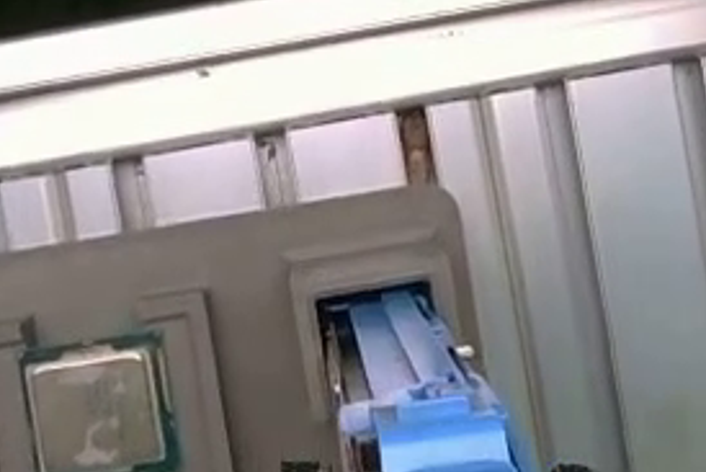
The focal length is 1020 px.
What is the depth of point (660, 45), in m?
0.29
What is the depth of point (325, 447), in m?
0.28
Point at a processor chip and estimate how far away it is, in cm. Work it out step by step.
Location: (99, 403)
Edges: (32, 421), (165, 403)
Span in the image = √((165 - 32)² + (421 - 403)²) = 134 px
Real span ≈ 3.4 cm
Distance from the camera = focal length · real span / span in the image = 1020 · 3.4 / 134 = 25.9 cm
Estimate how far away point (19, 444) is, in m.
0.26
